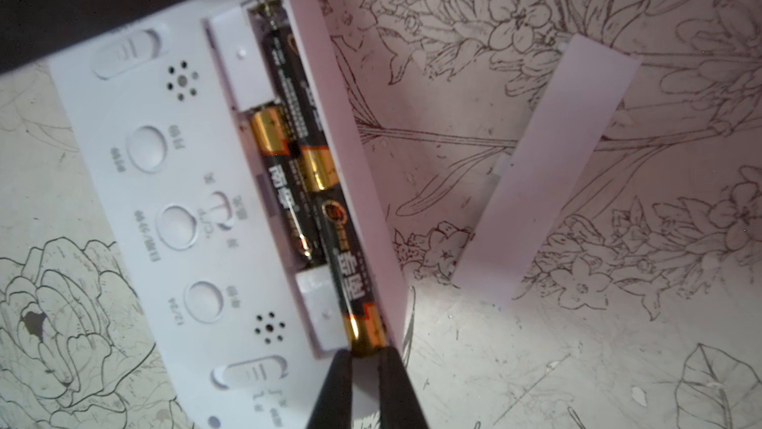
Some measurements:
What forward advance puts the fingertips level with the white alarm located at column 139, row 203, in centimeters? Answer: 2.4 cm
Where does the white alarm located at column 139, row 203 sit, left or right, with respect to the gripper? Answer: Left
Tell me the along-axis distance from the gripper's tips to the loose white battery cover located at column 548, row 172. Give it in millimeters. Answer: 50 mm
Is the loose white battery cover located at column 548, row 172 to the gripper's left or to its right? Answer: Right
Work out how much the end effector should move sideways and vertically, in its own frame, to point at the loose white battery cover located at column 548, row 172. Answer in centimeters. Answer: 6.7 cm to the right, then 3.3 cm up
